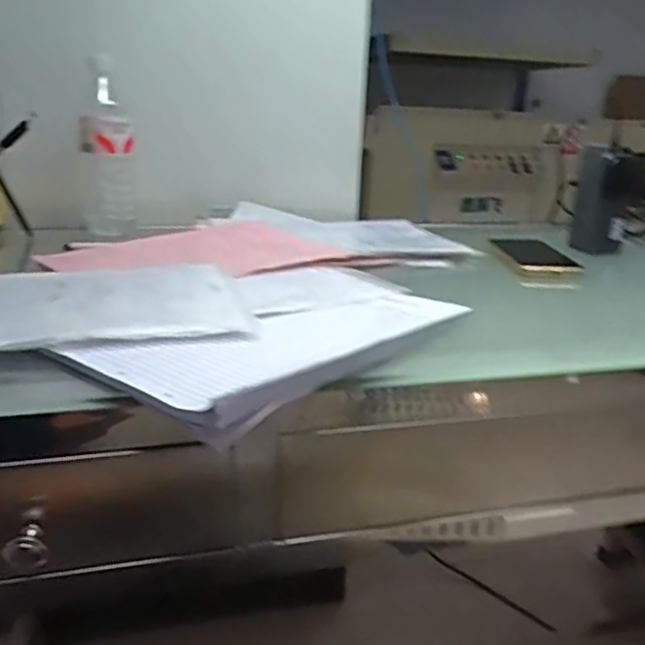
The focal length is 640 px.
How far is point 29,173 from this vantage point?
0.881m

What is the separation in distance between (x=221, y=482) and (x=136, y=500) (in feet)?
0.188

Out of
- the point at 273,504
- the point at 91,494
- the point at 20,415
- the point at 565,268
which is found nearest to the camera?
the point at 20,415

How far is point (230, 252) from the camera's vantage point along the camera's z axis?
0.756 meters

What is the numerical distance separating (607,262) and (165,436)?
0.678m

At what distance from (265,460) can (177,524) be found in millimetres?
79

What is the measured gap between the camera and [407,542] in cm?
51.4

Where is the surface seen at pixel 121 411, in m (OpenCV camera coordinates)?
(-0.124, 0.055, 0.391)

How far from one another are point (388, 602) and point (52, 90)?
1.045m

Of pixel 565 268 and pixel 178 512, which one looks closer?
pixel 178 512

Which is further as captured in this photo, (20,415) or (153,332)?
(153,332)

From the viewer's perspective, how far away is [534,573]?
1.431m

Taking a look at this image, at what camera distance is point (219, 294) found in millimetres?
544

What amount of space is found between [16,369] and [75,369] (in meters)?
0.042

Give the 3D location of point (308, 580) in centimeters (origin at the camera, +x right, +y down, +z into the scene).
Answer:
(-2.6, 48.7, 120.0)

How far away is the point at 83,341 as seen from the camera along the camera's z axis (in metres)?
0.436

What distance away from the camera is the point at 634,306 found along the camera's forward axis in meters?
0.804

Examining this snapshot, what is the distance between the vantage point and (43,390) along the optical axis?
39.0 centimetres

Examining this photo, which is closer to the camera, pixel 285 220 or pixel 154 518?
pixel 154 518

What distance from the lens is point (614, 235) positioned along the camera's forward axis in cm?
85.4

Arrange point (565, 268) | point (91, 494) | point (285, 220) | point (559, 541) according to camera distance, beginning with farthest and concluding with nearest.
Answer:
point (559, 541)
point (285, 220)
point (565, 268)
point (91, 494)

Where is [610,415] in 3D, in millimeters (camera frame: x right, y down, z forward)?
(227, 74, 502)

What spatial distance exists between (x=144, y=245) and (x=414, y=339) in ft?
1.304
